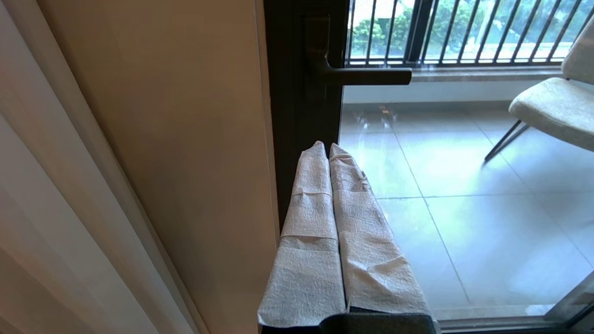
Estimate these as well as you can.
Is the spot at (40, 115) more than 11 centimetres from where the picture was taken?
Yes.

Range to the small dark handle located at (358, 76)?
I'd say 40.3 centimetres.

Estimate, in the real 3D scene, the distance from the spot at (115, 158) to the small dark handle located at (358, 76).
~30.7 centimetres

Report the depth value at the spot at (152, 210).
Maybe 44.2 centimetres.

